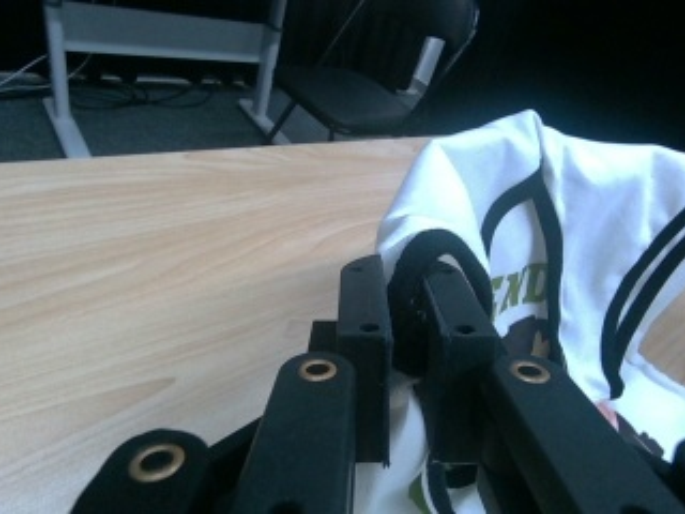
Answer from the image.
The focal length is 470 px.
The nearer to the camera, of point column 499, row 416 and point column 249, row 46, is point column 499, row 416.
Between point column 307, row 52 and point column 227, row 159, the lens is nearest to point column 227, row 159.
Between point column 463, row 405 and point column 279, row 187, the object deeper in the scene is point column 279, row 187.
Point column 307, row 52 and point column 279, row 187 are 207 centimetres apart.
